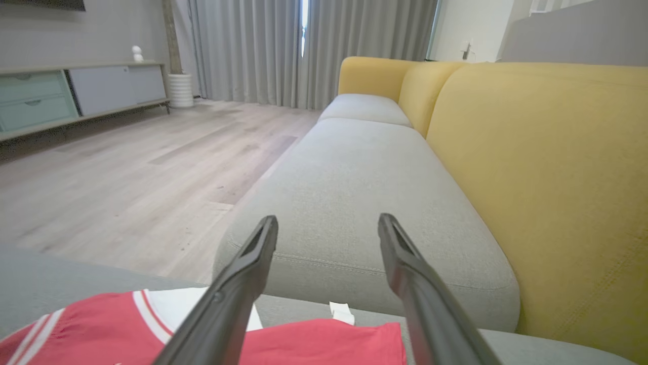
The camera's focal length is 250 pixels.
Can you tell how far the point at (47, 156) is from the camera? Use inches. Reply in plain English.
Along the camera's viewing axis, the point at (47, 156) is 58.7 in out.
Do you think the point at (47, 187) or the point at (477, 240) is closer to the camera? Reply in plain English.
Of the point at (47, 187) and the point at (477, 240), the one in front from the camera's view is the point at (477, 240).
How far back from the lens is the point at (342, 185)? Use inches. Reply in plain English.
The point at (342, 185) lies at roughly 23.3 in from the camera.
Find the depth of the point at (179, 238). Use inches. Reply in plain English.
The distance from the camera to the point at (179, 238) is 37.1 in.
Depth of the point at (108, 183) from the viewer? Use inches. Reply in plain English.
Measured from the camera, the point at (108, 183) is 49.3 in away.
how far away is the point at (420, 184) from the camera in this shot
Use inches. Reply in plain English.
The depth of the point at (420, 184) is 25.4 in.
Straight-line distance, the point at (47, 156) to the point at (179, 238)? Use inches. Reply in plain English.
A string stretched from the point at (47, 156) to the point at (179, 238) would measure 54.4 in.
